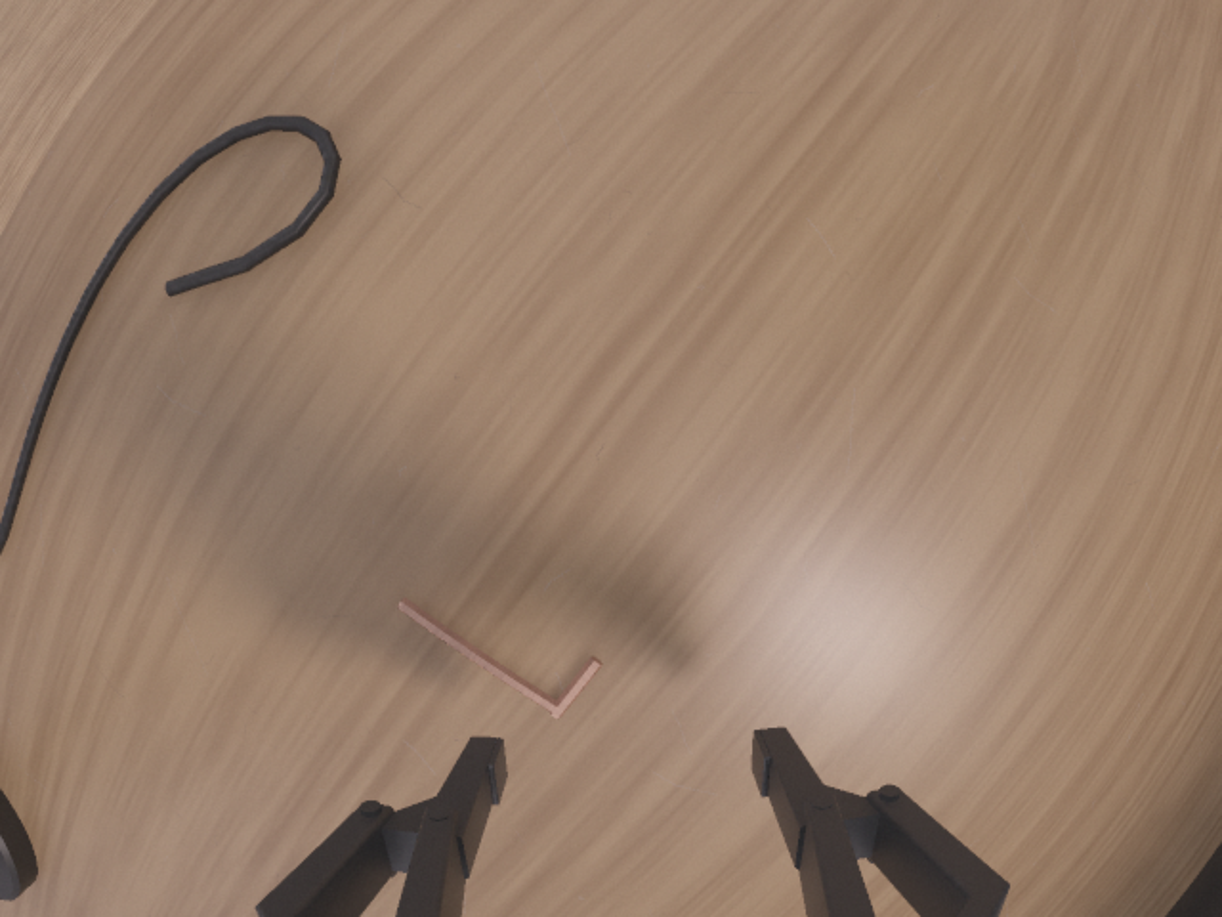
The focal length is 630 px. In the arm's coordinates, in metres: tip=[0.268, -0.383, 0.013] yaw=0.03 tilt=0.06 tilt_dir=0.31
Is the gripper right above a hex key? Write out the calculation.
Hex key: at (499, 669)
Spot straight below the gripper: (620, 699)
Error right in the picture ≈ -0.036 m
Error up in the picture ≈ 0.013 m
Picture right, in the arm's axes = (cos(yaw), sin(yaw)) = (cos(0.03), sin(0.03)) = (1.000, 0.030)
Picture up, in the arm's axes = (-sin(yaw), cos(yaw)) = (-0.030, 1.000)
Move = error right × picture right + error up × picture up = -0.036 × (1.000, 0.030) + 0.013 × (-0.030, 1.000) = (-0.036, 0.012) m
New position = tip + move = (0.268, -0.383) + (-0.036, 0.012) = (0.232, -0.371) m
Length of the move = √((-0.036)² + 0.012²) = 0.038 m
Lined up (within 0.02 m)? 0.038 ≥ 0.02, so no
